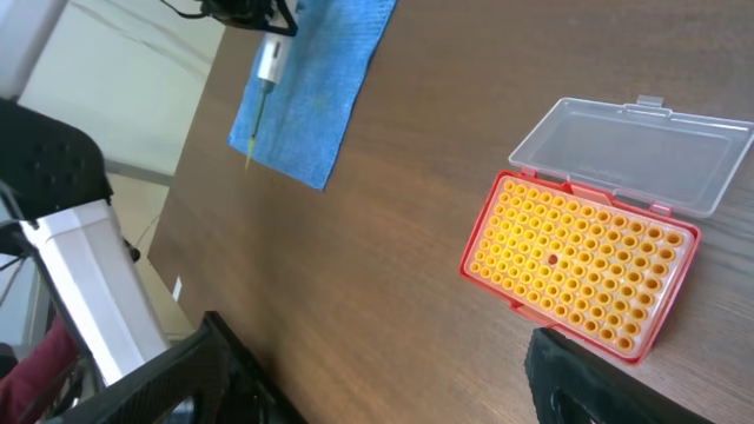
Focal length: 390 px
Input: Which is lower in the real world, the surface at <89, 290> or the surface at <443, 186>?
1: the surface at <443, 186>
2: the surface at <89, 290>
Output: 1
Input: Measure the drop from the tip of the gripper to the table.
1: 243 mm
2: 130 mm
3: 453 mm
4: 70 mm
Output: 1
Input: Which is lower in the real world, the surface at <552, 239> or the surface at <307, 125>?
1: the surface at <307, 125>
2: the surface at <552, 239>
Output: 1
